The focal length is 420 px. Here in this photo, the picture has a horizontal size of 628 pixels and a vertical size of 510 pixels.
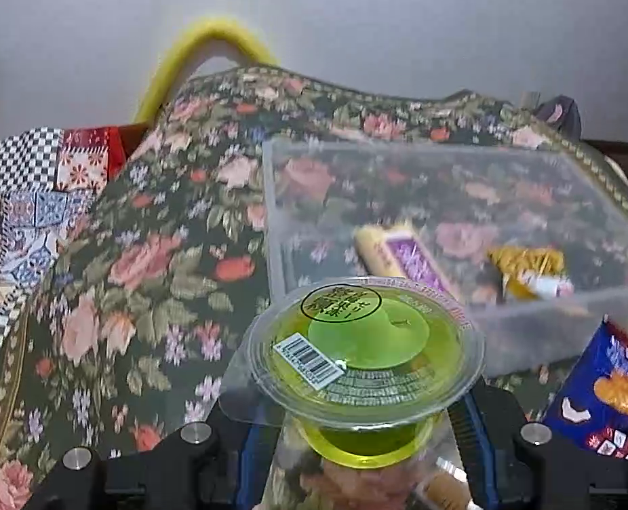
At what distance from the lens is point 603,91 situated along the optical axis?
1511 millimetres

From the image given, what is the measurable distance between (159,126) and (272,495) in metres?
0.448

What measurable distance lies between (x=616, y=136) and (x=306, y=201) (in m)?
2.204

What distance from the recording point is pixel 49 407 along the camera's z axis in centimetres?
25.2

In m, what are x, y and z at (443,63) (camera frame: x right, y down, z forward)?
(0.463, -0.711, 1.370)

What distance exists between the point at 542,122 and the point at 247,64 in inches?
39.86

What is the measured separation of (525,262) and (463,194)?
0.262ft

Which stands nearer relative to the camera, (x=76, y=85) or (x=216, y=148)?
(x=216, y=148)

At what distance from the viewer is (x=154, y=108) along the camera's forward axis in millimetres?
1295

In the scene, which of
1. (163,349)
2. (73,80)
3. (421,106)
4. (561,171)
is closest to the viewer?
(163,349)

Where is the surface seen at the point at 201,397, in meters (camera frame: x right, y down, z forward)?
(-0.064, 0.078, 0.217)

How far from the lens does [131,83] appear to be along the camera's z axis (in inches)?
48.47

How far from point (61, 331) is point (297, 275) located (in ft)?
0.655

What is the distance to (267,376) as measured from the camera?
90 millimetres

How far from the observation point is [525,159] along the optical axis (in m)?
0.304

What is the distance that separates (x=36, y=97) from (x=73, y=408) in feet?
4.603

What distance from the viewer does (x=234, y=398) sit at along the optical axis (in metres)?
0.090

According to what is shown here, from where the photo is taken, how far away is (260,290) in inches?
10.91

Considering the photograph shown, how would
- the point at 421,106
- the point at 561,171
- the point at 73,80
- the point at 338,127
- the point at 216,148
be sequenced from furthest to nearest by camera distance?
the point at 73,80, the point at 421,106, the point at 338,127, the point at 216,148, the point at 561,171

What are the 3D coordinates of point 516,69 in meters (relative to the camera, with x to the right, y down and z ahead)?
(0.794, -0.753, 1.413)

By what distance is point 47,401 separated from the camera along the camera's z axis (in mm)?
258

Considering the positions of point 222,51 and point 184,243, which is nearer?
point 184,243
